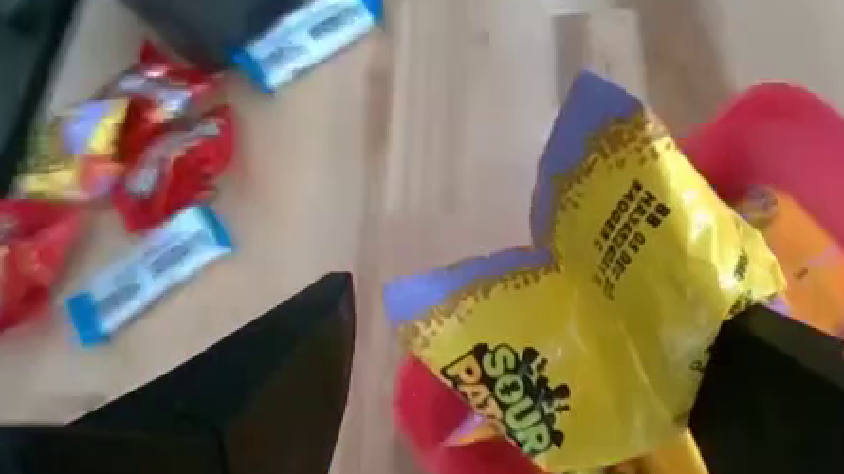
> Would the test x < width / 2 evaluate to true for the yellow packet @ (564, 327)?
no
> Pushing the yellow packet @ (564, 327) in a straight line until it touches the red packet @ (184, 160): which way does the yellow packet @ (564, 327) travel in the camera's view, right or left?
left
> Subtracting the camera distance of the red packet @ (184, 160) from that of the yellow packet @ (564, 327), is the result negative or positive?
negative
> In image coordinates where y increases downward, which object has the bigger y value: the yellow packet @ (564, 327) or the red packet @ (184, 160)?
the yellow packet
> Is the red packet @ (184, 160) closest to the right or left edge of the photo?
left
